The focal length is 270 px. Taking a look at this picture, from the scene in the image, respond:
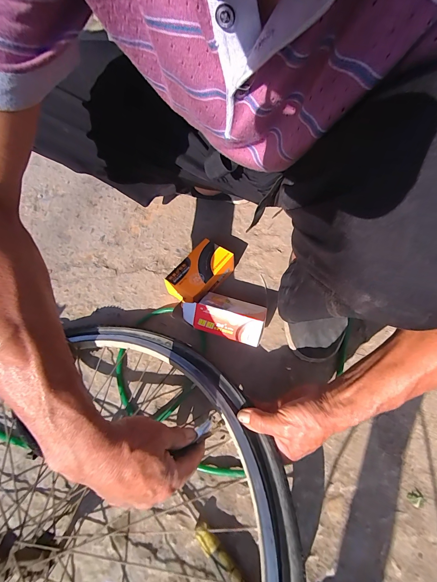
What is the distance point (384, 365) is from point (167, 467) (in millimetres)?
262

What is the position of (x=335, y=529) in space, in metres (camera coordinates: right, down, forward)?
(0.149, 0.304, 0.351)

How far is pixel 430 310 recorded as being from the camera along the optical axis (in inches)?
5.36

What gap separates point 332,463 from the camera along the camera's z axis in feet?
1.27

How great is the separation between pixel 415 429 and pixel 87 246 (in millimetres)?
702

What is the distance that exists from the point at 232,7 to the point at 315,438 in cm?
38.9

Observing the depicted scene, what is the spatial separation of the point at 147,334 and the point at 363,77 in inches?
16.20

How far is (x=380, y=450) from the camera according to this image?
1.282 ft

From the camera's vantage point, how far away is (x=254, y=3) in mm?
158

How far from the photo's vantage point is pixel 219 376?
395 millimetres

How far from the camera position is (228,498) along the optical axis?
37.6 cm

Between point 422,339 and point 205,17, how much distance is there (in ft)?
1.13

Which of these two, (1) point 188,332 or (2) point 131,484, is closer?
(2) point 131,484

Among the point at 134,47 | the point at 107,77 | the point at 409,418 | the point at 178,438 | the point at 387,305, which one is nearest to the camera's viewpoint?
the point at 387,305

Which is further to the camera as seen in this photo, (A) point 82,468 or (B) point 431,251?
(A) point 82,468

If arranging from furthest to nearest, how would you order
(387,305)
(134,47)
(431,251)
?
(134,47)
(387,305)
(431,251)

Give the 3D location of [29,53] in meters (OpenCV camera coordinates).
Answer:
(-0.135, -0.169, 0.195)

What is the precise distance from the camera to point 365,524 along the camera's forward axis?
0.35m

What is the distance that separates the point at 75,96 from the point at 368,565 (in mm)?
672

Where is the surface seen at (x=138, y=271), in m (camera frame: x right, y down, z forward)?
(-0.170, -0.041, 0.586)

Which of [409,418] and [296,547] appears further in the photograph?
[409,418]

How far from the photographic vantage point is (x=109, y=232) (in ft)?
2.15

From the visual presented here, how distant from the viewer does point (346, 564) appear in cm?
33.5
